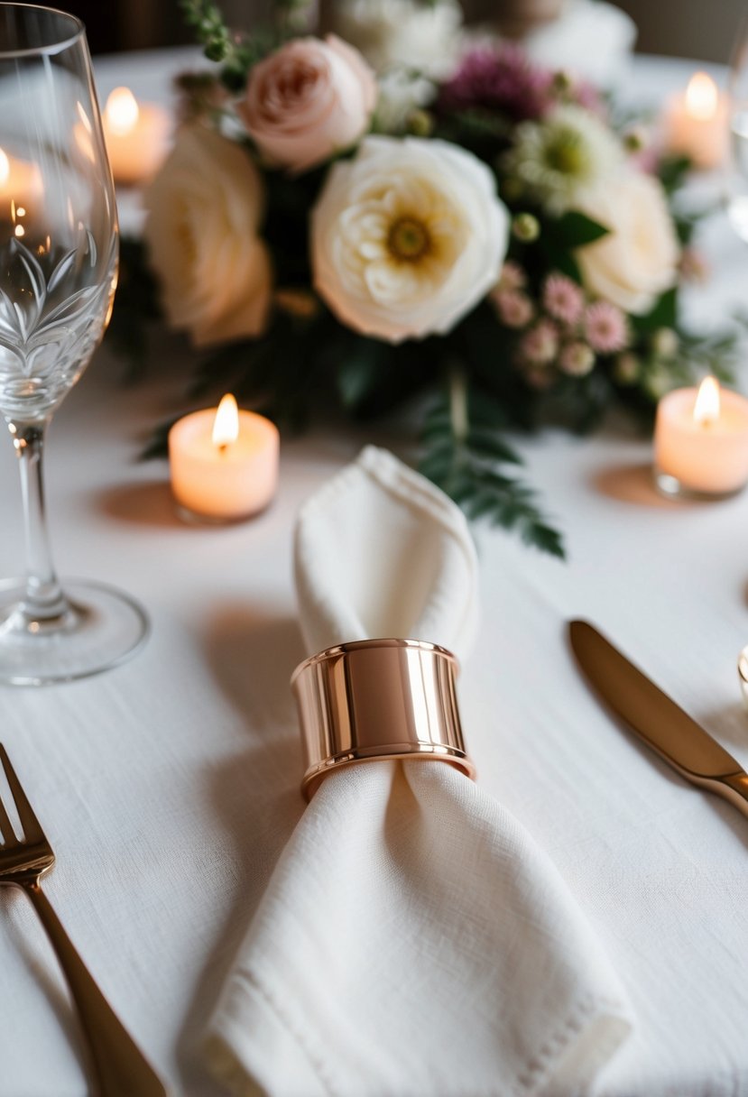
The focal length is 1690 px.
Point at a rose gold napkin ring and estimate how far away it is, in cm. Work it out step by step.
Location: (378, 705)
Edges: (300, 714), (456, 696)
Size in pixels = √((456 - 300)² + (714 - 696)²) = 157 px
True size ≈ 4.7 cm
Depth = focal length × true size / size in pixels = 1690 × 4.7 / 157 = 50.6 cm
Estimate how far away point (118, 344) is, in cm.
73.7
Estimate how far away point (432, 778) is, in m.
0.499
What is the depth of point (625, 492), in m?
0.674
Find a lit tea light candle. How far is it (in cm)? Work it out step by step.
Location: (224, 462)
Edges: (217, 520), (232, 396)
Size in pixels = √((232 - 217)² + (520 - 396)²) = 125 px
True size ≈ 4.7 cm
Depth = focal length × true size / size in pixels = 1690 × 4.7 / 125 = 63.5 cm
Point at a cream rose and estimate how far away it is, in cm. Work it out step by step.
Location: (208, 239)
Edges: (195, 125), (222, 340)
Size in pixels = √((222 - 195)² + (340 - 125)²) = 217 px
True size ≈ 8.9 cm
Depth = focal length × true size / size in pixels = 1690 × 8.9 / 217 = 69.3 cm
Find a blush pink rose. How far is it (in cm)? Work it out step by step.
Location: (309, 101)
Edges: (258, 146), (361, 56)
Size in pixels = √((361 - 258)² + (146 - 56)²) = 137 px
True size ≈ 5.3 cm
Depth = focal length × true size / size in pixels = 1690 × 5.3 / 137 = 65.4 cm
